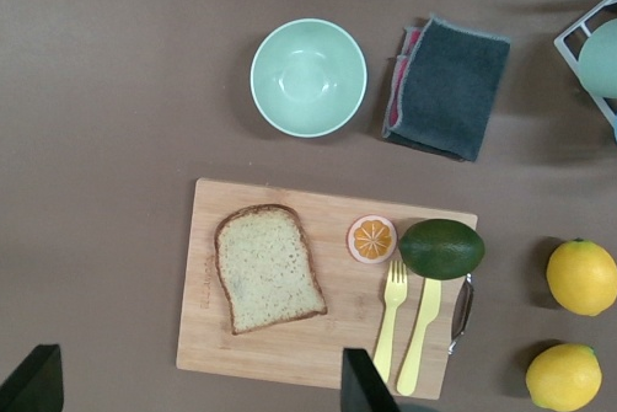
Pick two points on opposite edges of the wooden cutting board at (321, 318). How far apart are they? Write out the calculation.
Real size: about 24.1 cm
Opposite edges: (313, 386), (336, 196)
Apparent size = sqrt((336 - 313)^2 + (386 - 196)^2) = 191 px
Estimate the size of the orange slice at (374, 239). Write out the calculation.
Real size: about 5.7 cm
Opposite edges: (347, 239), (396, 239)
Apparent size = 396 - 347 = 49 px
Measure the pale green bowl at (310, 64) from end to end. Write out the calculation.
Real size: about 12.2 cm
Opposite edges: (267, 119), (349, 36)
Apparent size = sqrt((349 - 267)^2 + (119 - 36)^2) = 117 px
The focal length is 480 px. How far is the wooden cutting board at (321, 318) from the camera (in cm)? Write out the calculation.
Distance = focal length * real size / apparent size = 480 * 24.1 / 191 = 60.6 cm
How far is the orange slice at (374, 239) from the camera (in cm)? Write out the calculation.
Distance = focal length * real size / apparent size = 480 * 5.7 / 49 = 55.8 cm
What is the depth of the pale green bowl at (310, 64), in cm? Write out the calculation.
Distance = focal length * real size / apparent size = 480 * 12.2 / 117 = 50.1 cm
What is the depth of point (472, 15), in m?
0.54
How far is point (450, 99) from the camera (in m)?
0.53
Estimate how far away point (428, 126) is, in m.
0.53
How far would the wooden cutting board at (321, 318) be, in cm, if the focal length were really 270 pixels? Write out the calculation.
Distance = focal length * real size / apparent size = 270 * 24.1 / 191 = 34.1 cm
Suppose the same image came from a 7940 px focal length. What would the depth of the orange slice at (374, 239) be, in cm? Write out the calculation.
Distance = focal length * real size / apparent size = 7940 * 5.7 / 49 = 923.6 cm
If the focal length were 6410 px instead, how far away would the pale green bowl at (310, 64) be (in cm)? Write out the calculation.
Distance = focal length * real size / apparent size = 6410 * 12.2 / 117 = 668.4 cm
